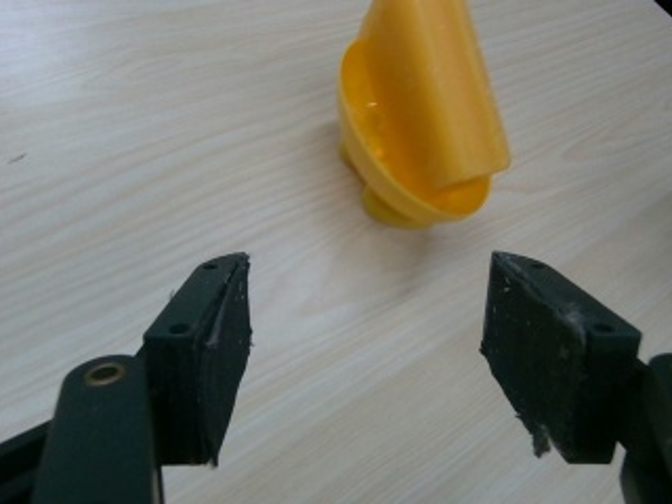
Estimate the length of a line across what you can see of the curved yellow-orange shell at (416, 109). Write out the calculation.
True span ≈ 7.6 cm
Edge pixels: (341, 129), (492, 91)
Apparent span = sqrt((492 - 341)^2 + (129 - 91)^2) = 156 px
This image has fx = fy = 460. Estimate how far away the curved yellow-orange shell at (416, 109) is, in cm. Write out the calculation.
Depth = focal length * true span / apparent span = 460 * 7.6 / 156 = 22.4 cm
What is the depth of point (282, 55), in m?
0.320
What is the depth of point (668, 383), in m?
0.063
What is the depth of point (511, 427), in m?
0.245
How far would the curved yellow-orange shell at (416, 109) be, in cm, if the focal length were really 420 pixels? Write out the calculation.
Depth = focal length * true span / apparent span = 420 * 7.6 / 156 = 20.5 cm
